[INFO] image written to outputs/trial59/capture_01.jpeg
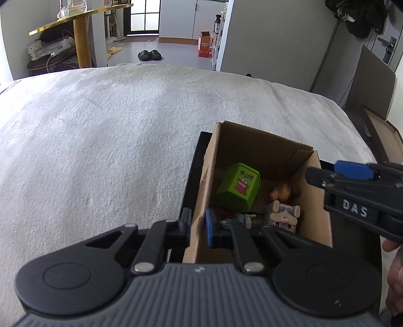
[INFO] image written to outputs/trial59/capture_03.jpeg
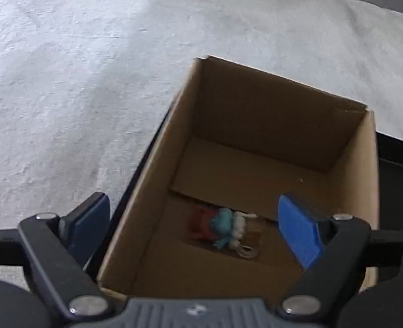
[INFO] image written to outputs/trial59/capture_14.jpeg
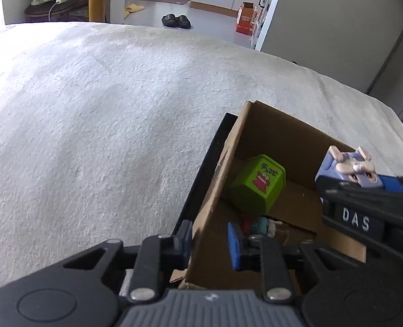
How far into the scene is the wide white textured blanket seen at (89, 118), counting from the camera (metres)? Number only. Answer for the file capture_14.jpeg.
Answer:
0.332
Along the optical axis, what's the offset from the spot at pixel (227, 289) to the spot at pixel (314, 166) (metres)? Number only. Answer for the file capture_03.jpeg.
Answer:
0.071
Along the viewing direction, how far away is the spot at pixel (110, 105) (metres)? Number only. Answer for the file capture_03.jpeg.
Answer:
0.382
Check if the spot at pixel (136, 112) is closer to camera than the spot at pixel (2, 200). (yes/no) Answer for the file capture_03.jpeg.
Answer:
No.
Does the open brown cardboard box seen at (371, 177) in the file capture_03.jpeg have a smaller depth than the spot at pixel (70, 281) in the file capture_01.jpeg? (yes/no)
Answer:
No.
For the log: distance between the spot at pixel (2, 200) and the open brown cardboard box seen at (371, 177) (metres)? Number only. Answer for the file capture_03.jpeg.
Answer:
0.306
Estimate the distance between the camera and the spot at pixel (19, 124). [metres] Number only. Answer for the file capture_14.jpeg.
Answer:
0.304
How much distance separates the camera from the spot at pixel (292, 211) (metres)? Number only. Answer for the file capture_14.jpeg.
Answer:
0.275
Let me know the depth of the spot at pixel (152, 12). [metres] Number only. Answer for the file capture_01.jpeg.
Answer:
2.125
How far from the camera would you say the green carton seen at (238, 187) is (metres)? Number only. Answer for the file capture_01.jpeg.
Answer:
0.229
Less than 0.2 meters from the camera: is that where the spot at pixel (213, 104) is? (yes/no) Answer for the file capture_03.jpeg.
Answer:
No.
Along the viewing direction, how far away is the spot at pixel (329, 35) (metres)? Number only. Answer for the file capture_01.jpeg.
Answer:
1.007
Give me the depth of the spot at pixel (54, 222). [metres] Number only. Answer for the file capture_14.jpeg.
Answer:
0.226
